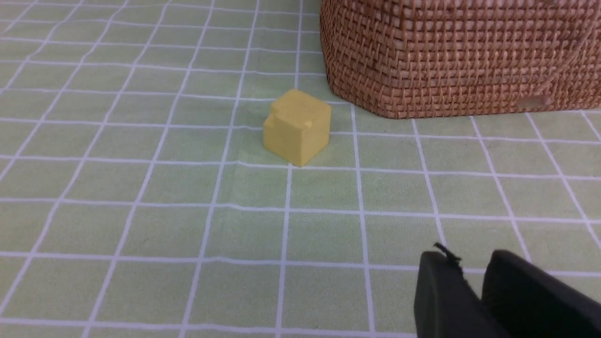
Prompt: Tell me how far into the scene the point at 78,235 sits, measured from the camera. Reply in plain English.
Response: Close to 9.6 inches.

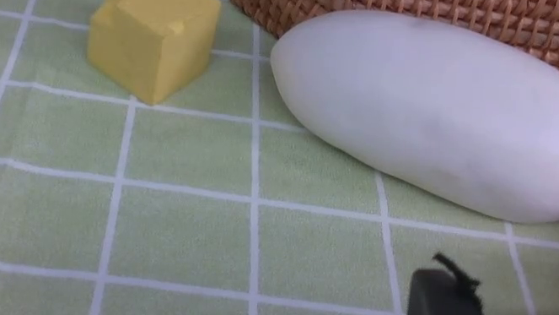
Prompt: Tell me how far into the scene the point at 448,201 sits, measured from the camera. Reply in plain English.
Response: Close to 11.3 inches.

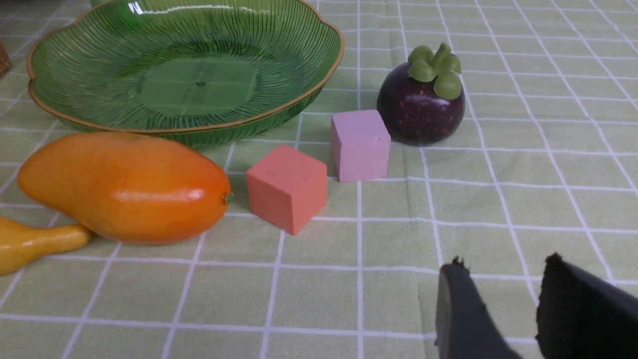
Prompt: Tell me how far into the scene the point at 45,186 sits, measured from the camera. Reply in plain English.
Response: Close to 9.8 inches.

